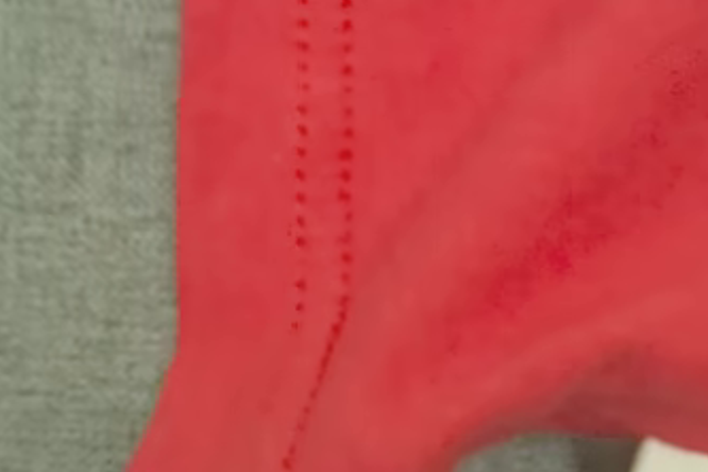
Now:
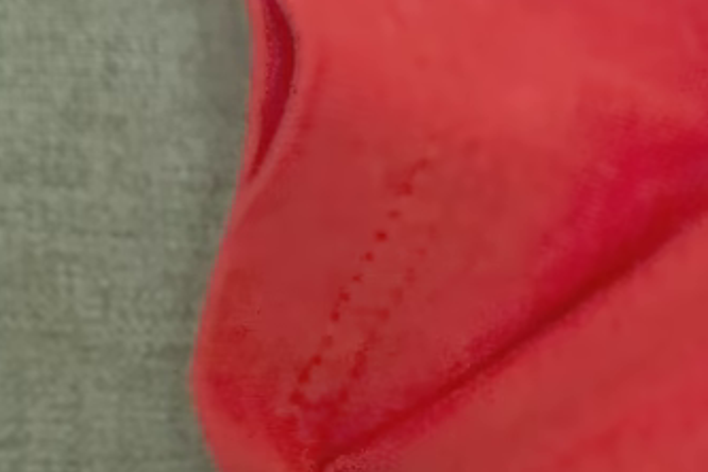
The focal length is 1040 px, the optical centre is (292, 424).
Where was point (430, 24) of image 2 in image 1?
out of view
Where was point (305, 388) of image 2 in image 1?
[278, 70]
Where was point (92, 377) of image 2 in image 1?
[94, 54]
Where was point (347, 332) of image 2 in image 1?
[314, 24]
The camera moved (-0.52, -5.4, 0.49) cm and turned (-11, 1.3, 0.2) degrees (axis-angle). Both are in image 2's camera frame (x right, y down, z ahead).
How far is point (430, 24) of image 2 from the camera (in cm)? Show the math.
Match in image 1: out of view, so can't triangulate
Estimated depth: about 9.3 cm
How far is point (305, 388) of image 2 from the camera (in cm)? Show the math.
Match in image 1: (278, 70)
Lens distortion: small
Without the rotation = (278, 70) rotated by (11, -1.3, -0.2) degrees = (250, -172)
Shift in y = -172 - 388 = -560 px
Pixels from centre = -172 - 424 = -596 px
Depth = (focal length * move down - pixels from centre * move ahead) / shift = (1040 * (-5.4) - (-596) * 0.49) / (-560) = (-5616 - (-292.04)) / (-560) = -5323.96 / (-560) = 9.5 cm
